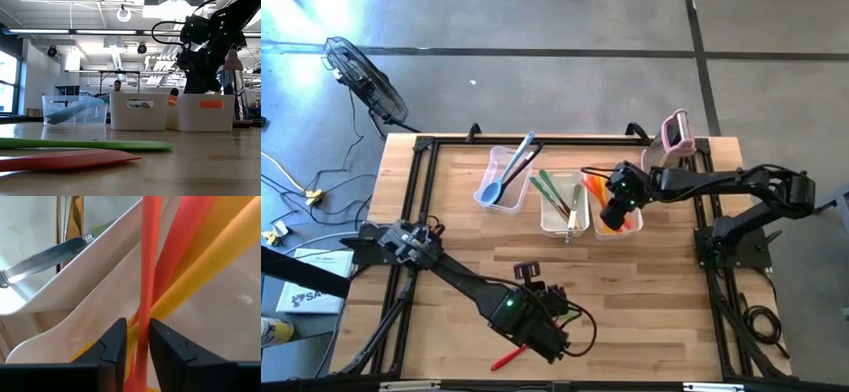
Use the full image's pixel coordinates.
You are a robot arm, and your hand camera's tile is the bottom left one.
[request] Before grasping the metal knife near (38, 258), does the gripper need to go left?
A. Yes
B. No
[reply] A
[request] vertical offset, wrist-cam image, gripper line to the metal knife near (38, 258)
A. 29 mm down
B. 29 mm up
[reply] B
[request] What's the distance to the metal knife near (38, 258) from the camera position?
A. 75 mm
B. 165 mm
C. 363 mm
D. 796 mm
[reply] B
